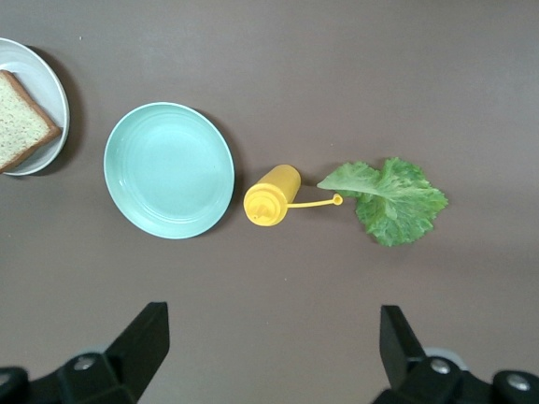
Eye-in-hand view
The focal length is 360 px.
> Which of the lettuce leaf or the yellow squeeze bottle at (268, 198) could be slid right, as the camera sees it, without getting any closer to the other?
the lettuce leaf
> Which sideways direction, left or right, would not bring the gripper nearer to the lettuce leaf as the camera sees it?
left
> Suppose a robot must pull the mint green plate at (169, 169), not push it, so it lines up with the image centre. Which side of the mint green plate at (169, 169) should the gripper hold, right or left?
right
